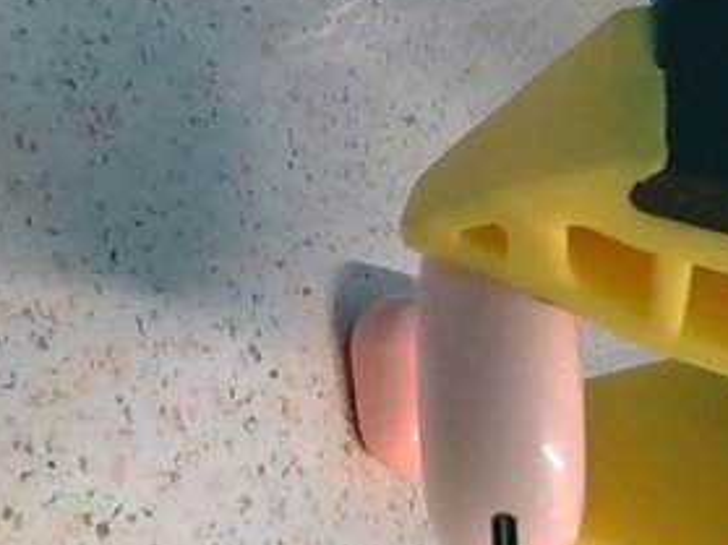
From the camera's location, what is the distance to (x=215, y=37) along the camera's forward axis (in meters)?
0.237

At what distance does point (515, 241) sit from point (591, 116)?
0.65 inches

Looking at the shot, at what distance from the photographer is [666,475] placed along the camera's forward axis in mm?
155

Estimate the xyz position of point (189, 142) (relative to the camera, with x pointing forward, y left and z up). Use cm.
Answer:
(22.0, 3.8, 2.9)

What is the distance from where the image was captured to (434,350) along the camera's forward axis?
0.410 feet

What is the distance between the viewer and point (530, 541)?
0.403ft

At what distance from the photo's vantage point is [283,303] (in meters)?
0.238

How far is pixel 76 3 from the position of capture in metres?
0.198

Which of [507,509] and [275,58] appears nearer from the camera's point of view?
[507,509]

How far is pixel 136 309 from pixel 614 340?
25.1cm

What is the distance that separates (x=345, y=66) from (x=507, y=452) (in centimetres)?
18.9

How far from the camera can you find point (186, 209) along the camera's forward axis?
0.214m

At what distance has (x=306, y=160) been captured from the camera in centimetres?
26.1

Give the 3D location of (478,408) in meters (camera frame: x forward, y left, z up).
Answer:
(0.121, -0.013, -0.016)

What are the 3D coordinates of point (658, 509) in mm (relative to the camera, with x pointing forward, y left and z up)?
(151, -43, -35)

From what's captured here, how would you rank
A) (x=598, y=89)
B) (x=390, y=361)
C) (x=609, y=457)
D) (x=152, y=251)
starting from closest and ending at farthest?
(x=598, y=89) < (x=609, y=457) < (x=152, y=251) < (x=390, y=361)

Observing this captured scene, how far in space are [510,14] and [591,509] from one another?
1.025 feet

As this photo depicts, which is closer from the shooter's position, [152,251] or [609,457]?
[609,457]

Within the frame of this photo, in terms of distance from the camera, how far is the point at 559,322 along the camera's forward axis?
0.122 meters

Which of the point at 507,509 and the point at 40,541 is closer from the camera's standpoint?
the point at 507,509

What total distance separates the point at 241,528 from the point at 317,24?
0.461 feet

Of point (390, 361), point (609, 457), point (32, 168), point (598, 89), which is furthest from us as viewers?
point (390, 361)

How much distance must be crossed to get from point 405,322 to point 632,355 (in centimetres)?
19.3
